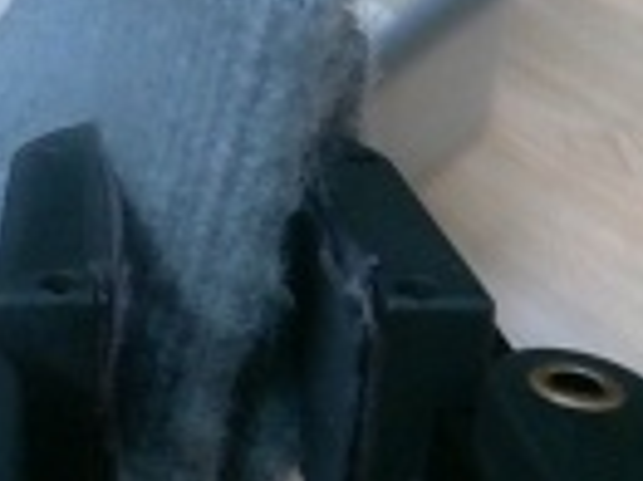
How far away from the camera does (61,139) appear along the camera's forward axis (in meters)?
0.105

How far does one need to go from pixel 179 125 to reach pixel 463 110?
0.741 feet

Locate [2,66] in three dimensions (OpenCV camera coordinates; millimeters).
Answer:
(-41, -22, 133)

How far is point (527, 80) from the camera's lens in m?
0.355

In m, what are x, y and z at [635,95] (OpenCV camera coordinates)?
(0.092, -0.045, 0.350)

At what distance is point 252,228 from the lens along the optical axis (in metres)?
0.094

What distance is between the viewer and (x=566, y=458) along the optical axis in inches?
2.72

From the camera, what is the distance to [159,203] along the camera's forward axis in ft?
0.320

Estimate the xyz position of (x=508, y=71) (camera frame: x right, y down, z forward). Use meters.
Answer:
(0.057, -0.054, 0.357)

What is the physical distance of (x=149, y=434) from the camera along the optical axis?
0.092 m

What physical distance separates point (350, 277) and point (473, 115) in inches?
9.79

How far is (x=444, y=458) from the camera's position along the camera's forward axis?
0.082 m

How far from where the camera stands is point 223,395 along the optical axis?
9.2 centimetres

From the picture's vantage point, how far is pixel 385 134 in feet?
0.937
